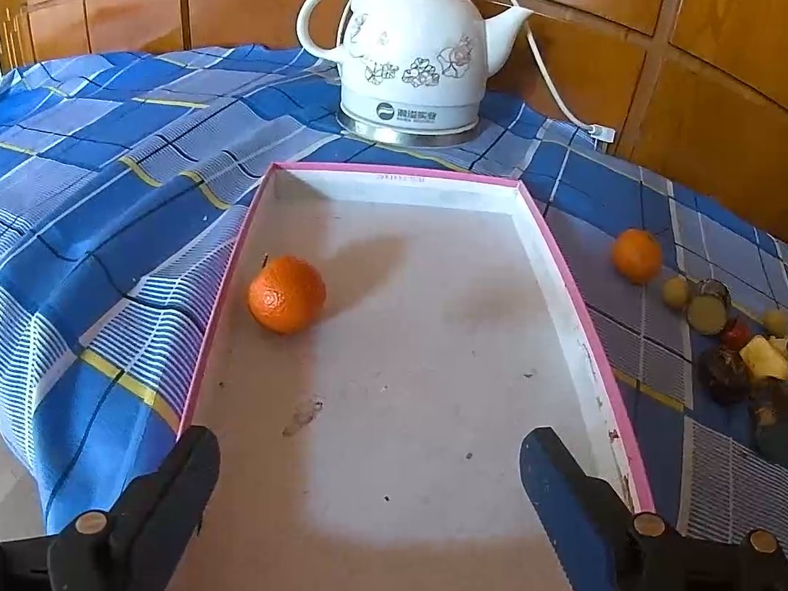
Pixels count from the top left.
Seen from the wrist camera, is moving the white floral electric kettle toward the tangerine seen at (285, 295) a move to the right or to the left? left
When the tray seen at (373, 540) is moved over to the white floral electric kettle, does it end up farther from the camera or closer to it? farther
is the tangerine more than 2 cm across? Yes.
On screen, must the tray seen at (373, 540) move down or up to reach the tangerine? up
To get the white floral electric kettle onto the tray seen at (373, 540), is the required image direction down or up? down
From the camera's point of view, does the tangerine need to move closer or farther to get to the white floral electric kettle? farther
